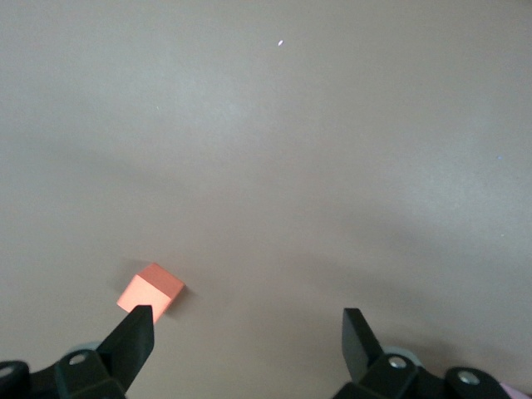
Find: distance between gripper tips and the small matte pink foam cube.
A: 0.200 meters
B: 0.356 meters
B
